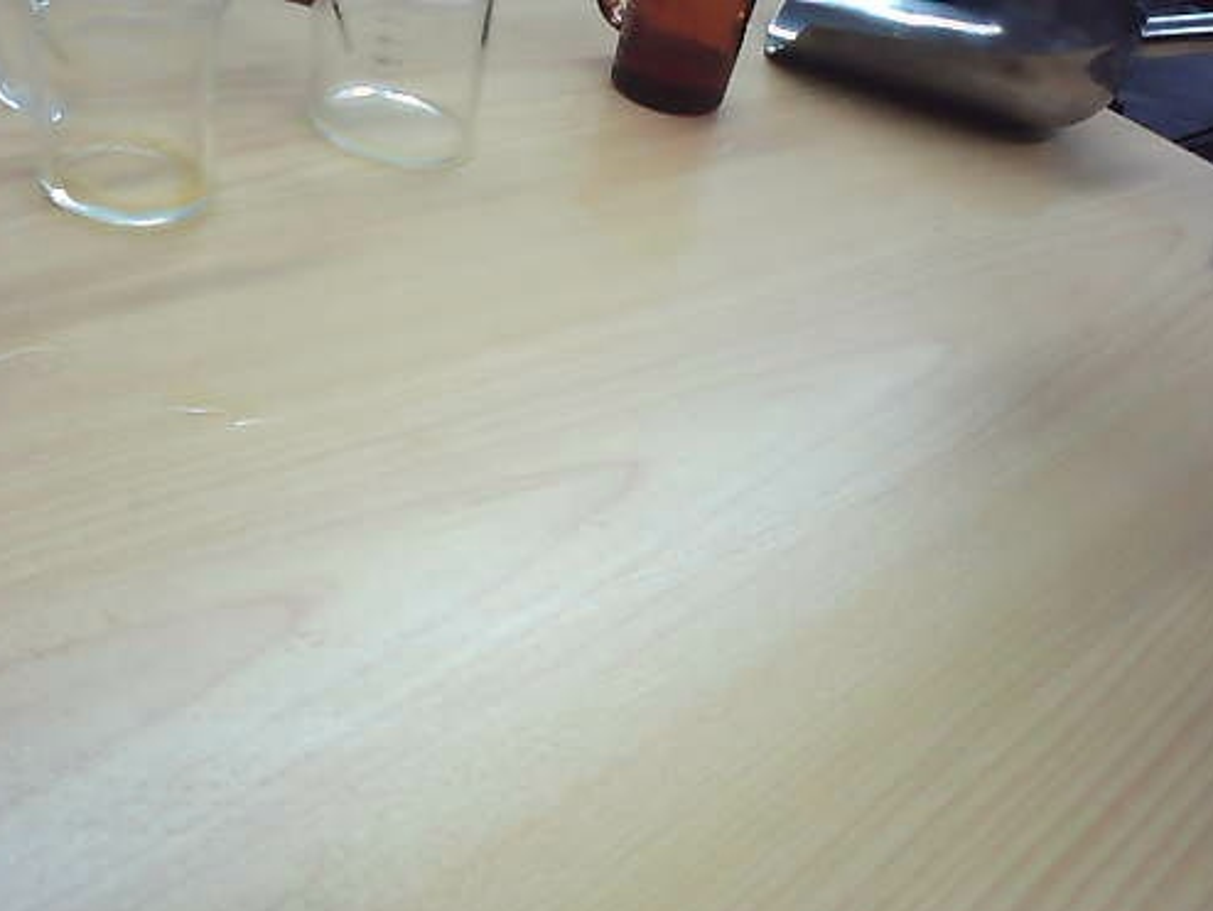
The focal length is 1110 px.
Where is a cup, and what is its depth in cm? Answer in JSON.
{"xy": [399, 62], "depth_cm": 41.2}
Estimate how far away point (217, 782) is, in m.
0.204
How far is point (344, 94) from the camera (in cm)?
41.1
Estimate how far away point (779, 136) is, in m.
0.476
